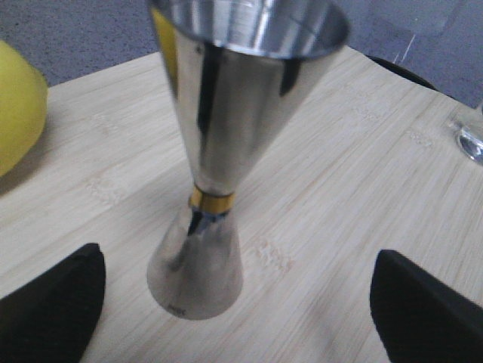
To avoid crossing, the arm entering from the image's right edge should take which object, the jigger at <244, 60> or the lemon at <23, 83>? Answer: the jigger
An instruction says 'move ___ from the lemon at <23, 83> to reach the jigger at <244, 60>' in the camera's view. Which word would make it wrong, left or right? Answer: left
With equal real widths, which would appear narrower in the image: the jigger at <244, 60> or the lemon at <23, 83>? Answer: the lemon
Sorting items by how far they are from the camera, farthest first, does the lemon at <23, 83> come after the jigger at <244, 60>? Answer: no
